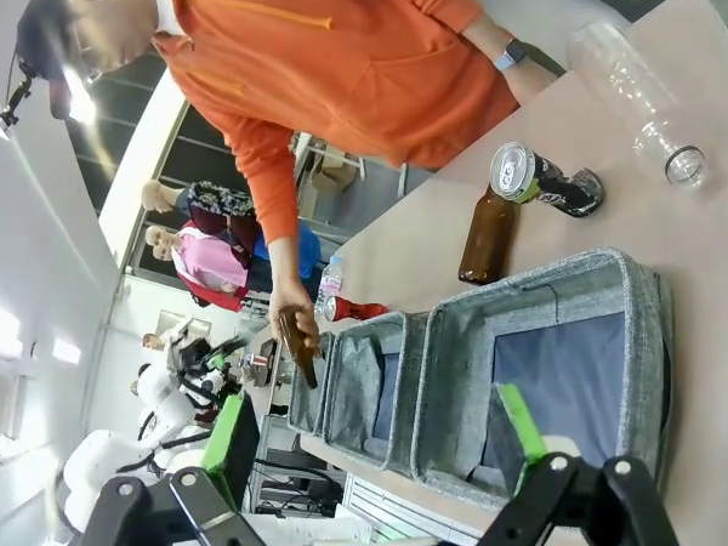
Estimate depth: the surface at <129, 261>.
214.4 inches
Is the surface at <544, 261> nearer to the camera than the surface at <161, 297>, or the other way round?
The surface at <544, 261>
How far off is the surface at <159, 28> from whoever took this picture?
24.7 inches
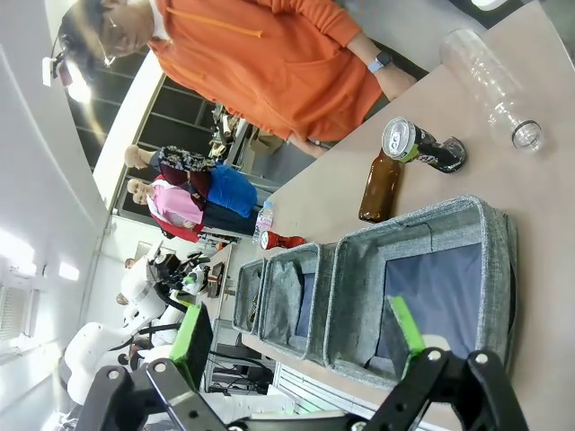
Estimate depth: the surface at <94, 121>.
189.3 inches
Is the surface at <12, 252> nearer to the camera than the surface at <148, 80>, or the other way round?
The surface at <12, 252>
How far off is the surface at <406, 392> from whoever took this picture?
3.3 inches
